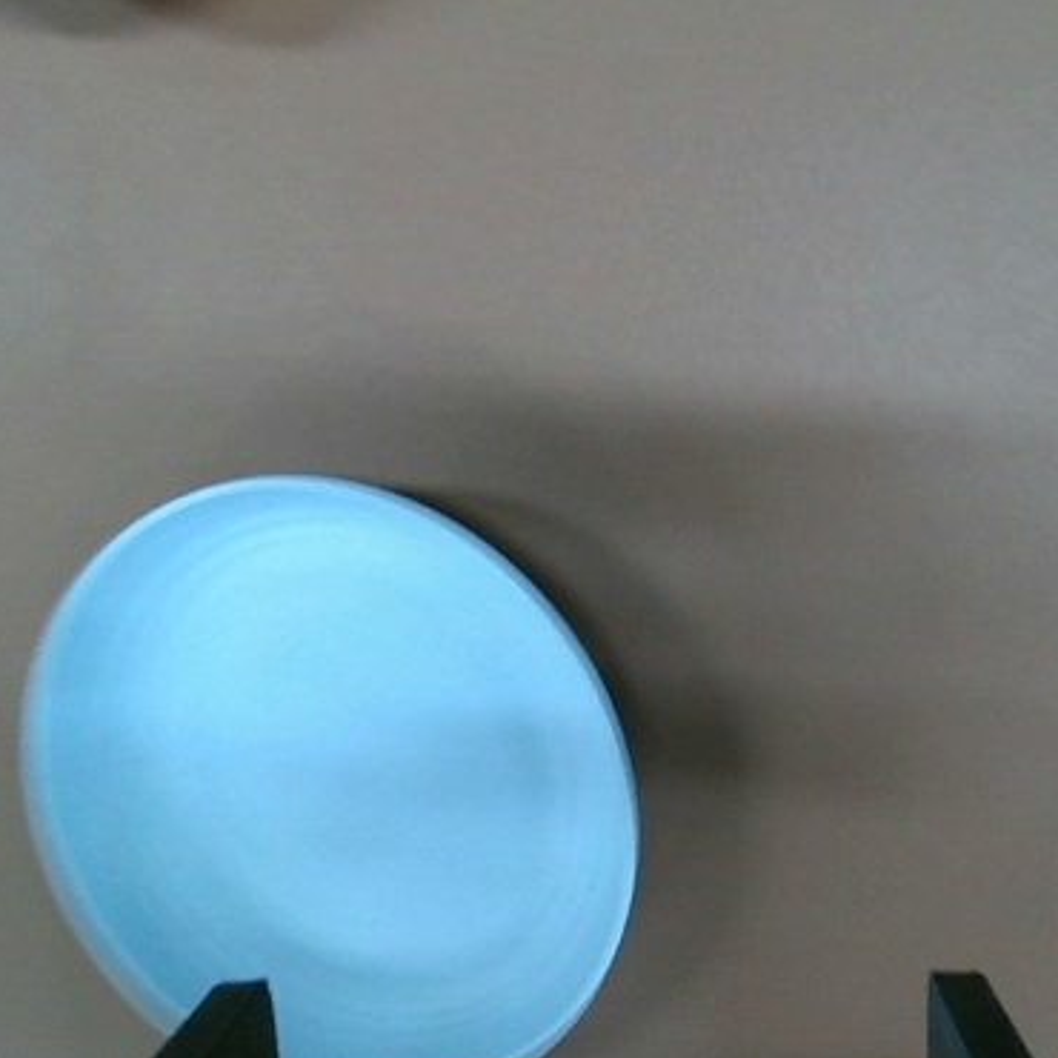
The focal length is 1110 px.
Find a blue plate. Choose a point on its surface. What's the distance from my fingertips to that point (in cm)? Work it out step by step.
Where the fingertips would meet: pixel (603, 996), depth: about 16.4 cm
Blue plate: pixel (321, 747), depth: about 36.0 cm
Ahead = object depth - fingertip depth = 36.0 - 16.4 = 19.6 cm
Right of the fingertips: about -10.5 cm
Down from the fingertips: about -1.0 cm
Distance = sqrt(ahead^2 + right^2 + down^2) = sqrt(19.6^2 + (-10.5)^2 + (-1.0)^2) = 22.3 cm
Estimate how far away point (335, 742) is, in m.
0.358
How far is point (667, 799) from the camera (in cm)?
34.5
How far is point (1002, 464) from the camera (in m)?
0.309
